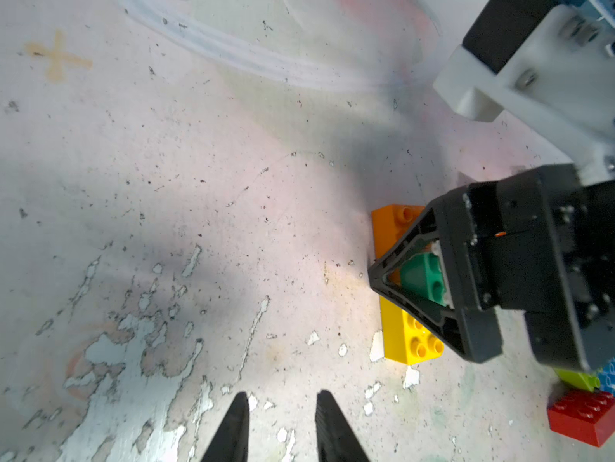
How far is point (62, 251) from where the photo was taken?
0.104 meters

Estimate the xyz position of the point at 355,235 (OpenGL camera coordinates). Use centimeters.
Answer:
(3.1, -0.4, -18.2)

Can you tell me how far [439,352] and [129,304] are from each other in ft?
0.592

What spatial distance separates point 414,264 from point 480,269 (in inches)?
2.06

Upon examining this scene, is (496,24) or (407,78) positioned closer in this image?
(496,24)

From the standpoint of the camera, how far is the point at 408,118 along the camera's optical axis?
0.226 meters

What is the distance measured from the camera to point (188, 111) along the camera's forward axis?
0.459 feet

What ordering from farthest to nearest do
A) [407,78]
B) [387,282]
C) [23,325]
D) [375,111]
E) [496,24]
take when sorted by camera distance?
[407,78]
[375,111]
[387,282]
[496,24]
[23,325]

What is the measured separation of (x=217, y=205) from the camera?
0.139 m

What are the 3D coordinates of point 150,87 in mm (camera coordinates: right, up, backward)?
(-82, 69, -132)

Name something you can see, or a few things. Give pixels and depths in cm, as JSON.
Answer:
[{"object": "yellow brick", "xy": [411, 340], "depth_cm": 16.5}]

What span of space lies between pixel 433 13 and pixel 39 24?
29.6 cm

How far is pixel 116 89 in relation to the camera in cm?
12.4

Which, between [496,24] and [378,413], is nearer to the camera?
[496,24]

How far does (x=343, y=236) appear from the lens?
0.177 metres

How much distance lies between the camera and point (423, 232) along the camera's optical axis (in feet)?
0.434

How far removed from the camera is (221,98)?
15.0cm

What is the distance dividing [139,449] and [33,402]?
47 mm
